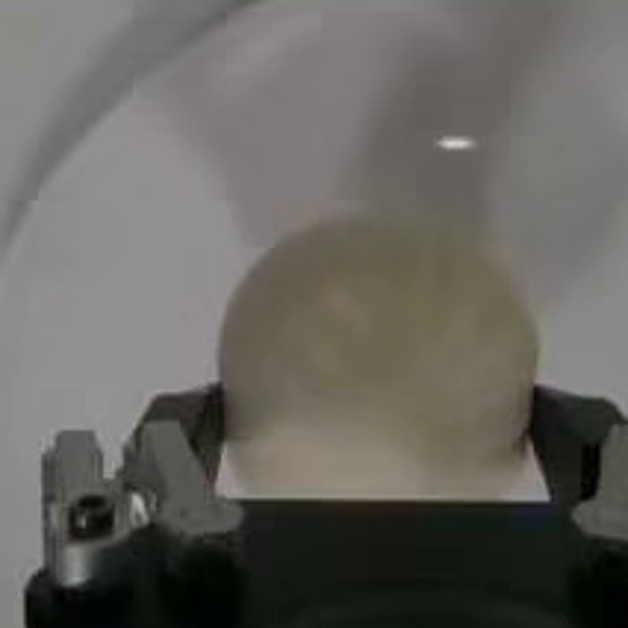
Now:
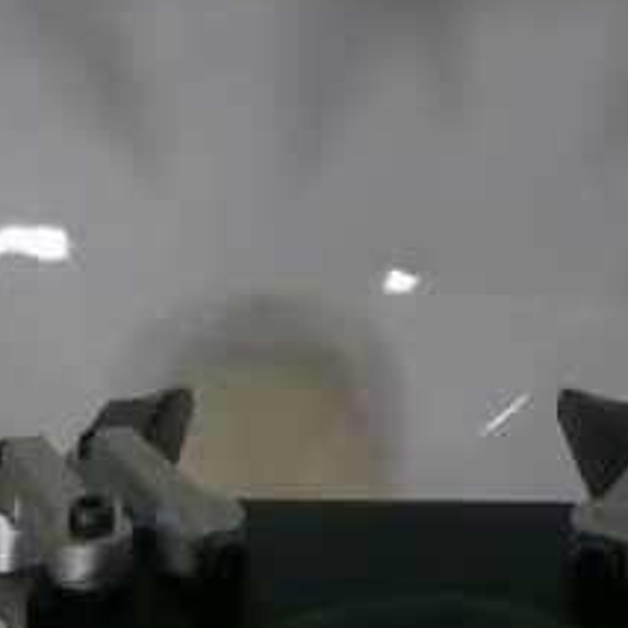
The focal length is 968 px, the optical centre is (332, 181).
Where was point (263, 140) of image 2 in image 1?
hidden
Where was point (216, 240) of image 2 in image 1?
hidden
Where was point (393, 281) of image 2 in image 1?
hidden
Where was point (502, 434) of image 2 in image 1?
out of view
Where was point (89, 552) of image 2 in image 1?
on the gripper
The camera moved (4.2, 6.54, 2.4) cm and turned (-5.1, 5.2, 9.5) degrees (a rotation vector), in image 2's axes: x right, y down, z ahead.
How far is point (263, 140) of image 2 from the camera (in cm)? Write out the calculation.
Match in image 1: hidden, so can't triangulate
Estimated depth ≈ 28.9 cm
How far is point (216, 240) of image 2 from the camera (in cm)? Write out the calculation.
Match in image 1: hidden, so can't triangulate
Estimated depth ≈ 29.2 cm
